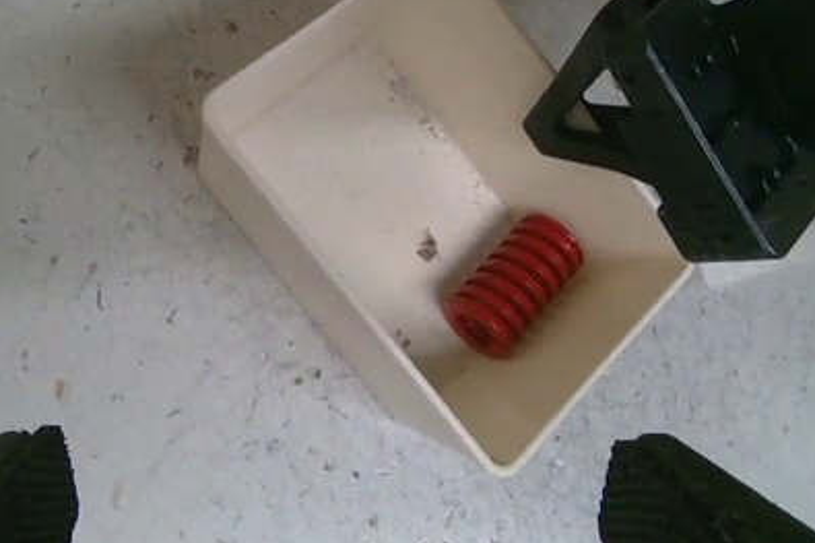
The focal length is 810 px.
Question: How far does the hand have to reach forward to get level with the spring @ (531, 265) (metres)?
Answer: 0.189 m.

Question: Measured only along the gripper's pointing direction, how far away from the fingertips is the shallow white tray @ (366, 141) (metres)?
Answer: 0.234 m.

Question: What lateral offset do the fingertips have to make up to be aligned with the spring @ (531, 265) (metres)?
Answer: 0.068 m right.

